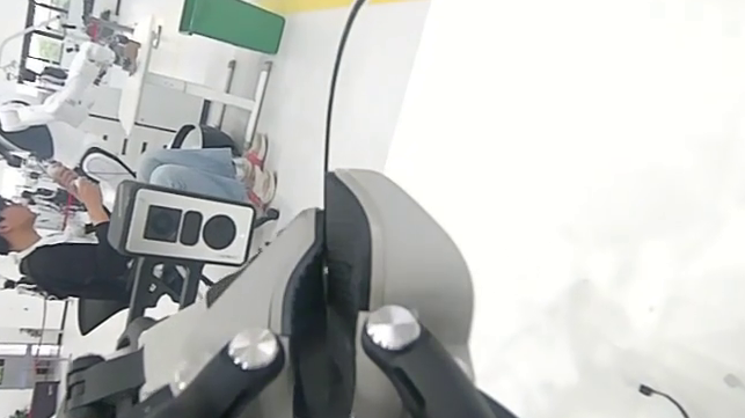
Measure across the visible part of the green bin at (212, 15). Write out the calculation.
Real size ≈ 47.5 cm
Opposite edges: (183, 6), (282, 30)
Size in the image = √((282 - 183)² + (30 - 6)²) = 102 px
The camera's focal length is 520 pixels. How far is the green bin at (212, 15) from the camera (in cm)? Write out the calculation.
Distance = focal length × real size / size in the image = 520 × 47.5 / 102 = 242.2 cm
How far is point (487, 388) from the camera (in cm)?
29.9
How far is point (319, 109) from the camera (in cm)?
206.1
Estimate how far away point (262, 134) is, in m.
2.543
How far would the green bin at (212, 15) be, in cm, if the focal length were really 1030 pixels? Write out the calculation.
Distance = focal length × real size / size in the image = 1030 × 47.5 / 102 = 479.7 cm
